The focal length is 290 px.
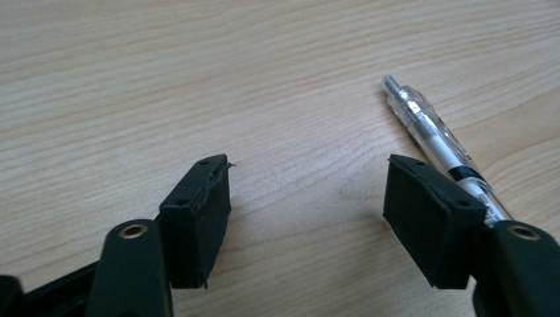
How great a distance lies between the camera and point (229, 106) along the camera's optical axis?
0.439 ft

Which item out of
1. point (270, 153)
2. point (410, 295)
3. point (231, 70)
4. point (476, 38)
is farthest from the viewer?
point (476, 38)

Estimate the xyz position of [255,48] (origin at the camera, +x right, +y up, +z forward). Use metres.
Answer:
(-0.013, 0.060, 0.155)

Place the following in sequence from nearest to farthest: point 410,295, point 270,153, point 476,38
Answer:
point 410,295 → point 270,153 → point 476,38

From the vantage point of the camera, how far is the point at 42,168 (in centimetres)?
11.4

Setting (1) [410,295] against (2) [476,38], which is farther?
(2) [476,38]

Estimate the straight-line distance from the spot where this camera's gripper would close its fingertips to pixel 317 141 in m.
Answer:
0.02

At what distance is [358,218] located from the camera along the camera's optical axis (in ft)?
0.36

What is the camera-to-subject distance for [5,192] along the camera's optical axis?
0.357 ft

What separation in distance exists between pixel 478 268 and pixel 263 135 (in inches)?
3.49

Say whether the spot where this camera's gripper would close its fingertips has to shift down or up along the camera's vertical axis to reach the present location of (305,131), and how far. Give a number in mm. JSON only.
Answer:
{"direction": "up", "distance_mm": 20}

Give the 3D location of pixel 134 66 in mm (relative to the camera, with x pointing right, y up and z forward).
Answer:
(-74, 47, 144)

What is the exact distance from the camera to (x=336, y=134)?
128mm

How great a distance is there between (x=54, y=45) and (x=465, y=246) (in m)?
0.20

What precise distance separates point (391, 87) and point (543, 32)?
120mm

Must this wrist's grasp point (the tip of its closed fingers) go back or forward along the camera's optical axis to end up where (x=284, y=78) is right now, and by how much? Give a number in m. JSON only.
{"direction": "forward", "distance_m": 0.031}

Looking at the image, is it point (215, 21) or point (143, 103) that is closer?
point (143, 103)

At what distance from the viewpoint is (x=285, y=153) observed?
0.12 metres

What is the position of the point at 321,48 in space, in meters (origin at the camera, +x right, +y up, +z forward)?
(0.023, 0.061, 0.157)

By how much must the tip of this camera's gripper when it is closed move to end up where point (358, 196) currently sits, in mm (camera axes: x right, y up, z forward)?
(21, -7, 0)

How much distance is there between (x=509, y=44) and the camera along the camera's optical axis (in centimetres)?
16.5

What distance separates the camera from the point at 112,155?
11.9 centimetres

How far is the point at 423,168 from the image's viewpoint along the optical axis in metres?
0.08

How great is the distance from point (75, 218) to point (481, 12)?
24.4cm

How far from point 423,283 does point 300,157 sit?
0.06 metres

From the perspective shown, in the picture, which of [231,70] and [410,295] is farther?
[231,70]

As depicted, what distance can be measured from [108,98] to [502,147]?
182mm
